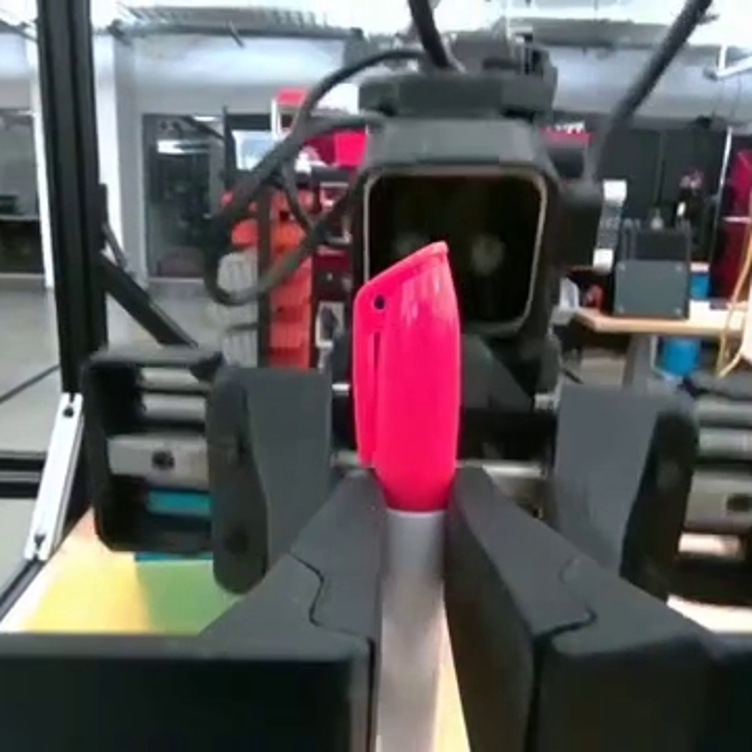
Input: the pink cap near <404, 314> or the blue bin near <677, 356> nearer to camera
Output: The pink cap
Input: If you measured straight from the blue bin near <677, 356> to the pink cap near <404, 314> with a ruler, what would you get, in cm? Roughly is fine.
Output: 402 cm
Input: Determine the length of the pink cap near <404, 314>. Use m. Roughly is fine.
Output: 0.04 m
